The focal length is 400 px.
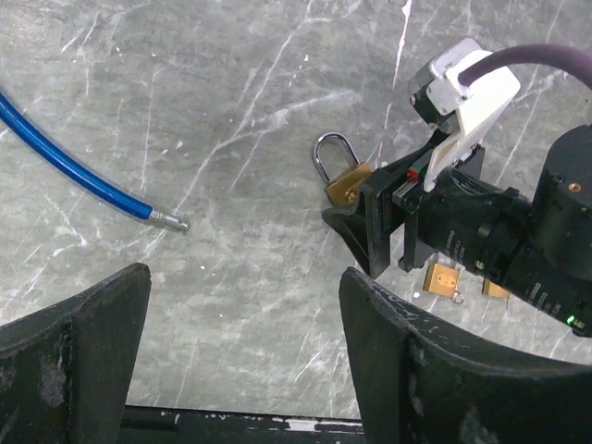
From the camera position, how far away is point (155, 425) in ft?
1.014

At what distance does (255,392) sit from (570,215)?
276 millimetres

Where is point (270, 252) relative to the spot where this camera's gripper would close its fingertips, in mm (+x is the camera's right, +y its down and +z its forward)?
(-4, 9, 207)

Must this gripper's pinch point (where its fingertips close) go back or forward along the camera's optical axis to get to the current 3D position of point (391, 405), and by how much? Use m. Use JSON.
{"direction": "back", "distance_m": 0.056}

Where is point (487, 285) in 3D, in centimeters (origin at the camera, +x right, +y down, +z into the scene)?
(21.7, 7.2, 47.5)

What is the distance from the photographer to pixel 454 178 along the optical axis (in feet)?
0.900

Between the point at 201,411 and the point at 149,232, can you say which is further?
the point at 201,411

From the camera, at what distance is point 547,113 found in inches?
20.80

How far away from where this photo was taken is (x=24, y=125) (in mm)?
257

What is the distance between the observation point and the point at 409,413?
8.2 centimetres

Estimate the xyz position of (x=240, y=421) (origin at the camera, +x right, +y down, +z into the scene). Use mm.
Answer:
(-49, 175, 345)

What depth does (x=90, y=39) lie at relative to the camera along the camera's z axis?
0.283 meters

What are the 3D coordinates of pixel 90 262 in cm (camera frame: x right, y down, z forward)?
(-15.5, 3.0, 28.7)

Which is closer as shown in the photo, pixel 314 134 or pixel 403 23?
pixel 314 134

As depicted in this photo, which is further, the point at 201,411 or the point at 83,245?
the point at 201,411

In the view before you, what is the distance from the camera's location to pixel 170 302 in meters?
0.316

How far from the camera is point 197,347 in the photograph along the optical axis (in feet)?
1.072

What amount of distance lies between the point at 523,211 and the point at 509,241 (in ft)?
0.067

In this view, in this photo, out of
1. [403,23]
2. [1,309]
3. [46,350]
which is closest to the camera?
[46,350]

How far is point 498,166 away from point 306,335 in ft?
1.005

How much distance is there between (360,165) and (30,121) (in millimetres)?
274

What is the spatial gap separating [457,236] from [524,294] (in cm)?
5.0

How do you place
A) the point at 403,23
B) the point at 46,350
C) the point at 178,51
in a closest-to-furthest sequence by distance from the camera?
the point at 46,350, the point at 178,51, the point at 403,23

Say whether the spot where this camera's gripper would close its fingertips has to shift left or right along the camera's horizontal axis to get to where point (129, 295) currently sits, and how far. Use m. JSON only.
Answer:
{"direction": "left", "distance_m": 0.032}

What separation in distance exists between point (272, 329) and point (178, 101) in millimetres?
212

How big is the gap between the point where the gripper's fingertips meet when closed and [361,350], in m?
0.052

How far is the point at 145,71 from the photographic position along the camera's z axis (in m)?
0.303
